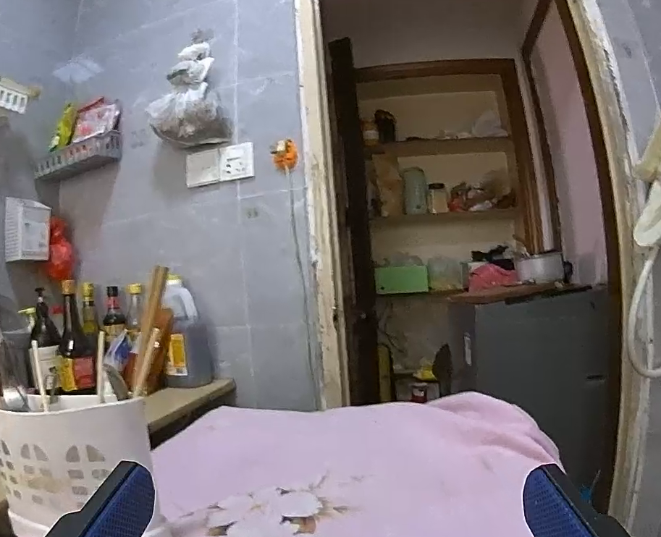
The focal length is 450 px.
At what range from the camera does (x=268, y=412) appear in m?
0.647

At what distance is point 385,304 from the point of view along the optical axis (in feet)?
7.386

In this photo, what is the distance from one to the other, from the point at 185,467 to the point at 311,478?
16.0 centimetres

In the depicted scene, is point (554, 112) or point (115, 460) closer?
point (115, 460)

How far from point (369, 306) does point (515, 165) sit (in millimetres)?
1071

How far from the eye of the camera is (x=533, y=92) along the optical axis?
1.928 metres

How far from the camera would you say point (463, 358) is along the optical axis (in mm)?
1420

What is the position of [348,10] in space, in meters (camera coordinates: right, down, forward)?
(0.087, -1.323, 1.993)

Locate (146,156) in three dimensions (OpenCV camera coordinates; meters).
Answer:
(-0.471, -0.302, 1.064)

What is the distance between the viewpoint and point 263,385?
980 millimetres

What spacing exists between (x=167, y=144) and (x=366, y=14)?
152.7 cm

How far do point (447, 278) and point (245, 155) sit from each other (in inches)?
54.84

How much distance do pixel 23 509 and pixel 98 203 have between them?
977mm

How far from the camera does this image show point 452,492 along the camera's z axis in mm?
357

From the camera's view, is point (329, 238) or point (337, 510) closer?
point (337, 510)

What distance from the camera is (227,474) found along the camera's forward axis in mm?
440

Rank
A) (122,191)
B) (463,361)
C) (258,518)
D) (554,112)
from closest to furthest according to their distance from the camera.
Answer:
(258,518) < (122,191) < (463,361) < (554,112)

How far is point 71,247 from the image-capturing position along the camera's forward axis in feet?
3.650

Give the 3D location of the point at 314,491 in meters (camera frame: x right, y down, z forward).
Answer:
(-0.016, 0.212, 0.388)

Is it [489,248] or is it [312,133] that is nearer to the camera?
[312,133]

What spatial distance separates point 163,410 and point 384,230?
1.718m

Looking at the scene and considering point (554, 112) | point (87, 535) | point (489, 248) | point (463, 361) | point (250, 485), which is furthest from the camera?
point (489, 248)

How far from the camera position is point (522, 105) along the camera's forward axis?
2030mm
